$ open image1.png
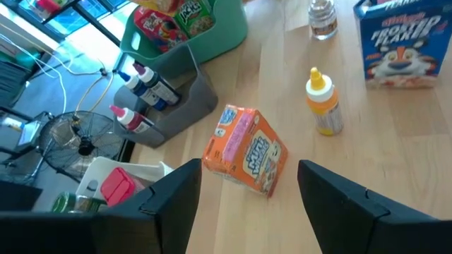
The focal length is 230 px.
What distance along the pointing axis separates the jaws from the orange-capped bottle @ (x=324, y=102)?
0.149m

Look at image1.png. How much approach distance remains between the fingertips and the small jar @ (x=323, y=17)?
0.304m

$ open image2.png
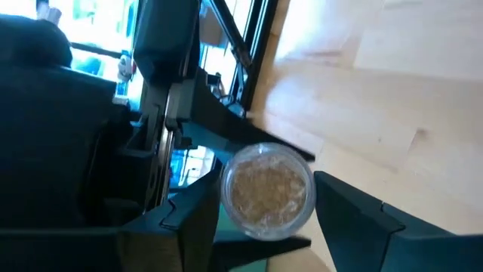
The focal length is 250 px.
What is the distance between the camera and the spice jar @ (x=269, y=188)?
0.101m

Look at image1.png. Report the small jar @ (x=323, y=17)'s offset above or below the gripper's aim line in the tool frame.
0.100m up

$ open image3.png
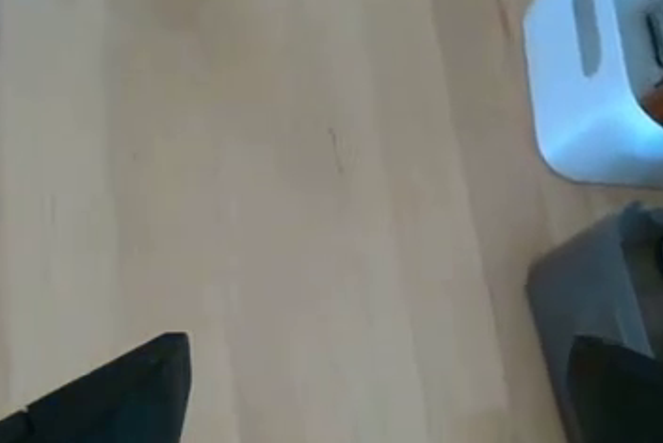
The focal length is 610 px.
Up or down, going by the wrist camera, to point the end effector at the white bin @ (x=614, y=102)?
Up

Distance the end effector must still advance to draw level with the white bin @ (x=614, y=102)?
0.207m

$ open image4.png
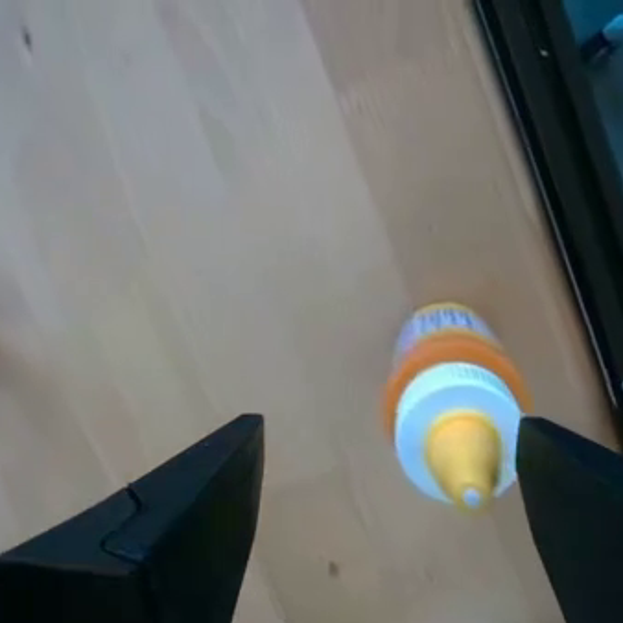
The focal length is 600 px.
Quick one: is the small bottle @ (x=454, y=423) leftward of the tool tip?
No

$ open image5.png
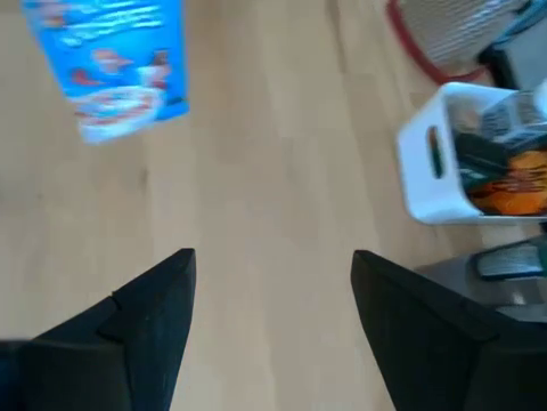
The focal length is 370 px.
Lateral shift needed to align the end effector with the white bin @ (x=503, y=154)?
0.248m right

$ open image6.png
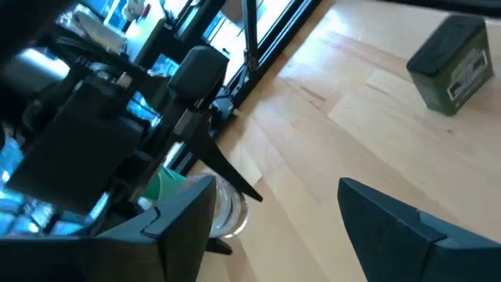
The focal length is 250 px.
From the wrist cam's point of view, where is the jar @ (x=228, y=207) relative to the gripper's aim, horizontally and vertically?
0.026m left and 0.039m down

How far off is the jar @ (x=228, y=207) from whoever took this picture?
0.163m

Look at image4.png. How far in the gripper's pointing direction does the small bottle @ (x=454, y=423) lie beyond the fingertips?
0.009m

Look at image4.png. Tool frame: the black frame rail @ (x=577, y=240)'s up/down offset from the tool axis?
0.018m up

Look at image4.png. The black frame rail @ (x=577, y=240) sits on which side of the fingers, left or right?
Right

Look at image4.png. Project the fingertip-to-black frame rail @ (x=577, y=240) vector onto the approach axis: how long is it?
0.104m

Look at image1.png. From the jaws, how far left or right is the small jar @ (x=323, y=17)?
0.140m right

